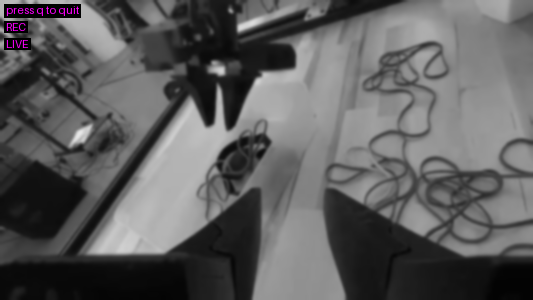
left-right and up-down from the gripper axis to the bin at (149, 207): 18 centimetres to the left; 15 centimetres down
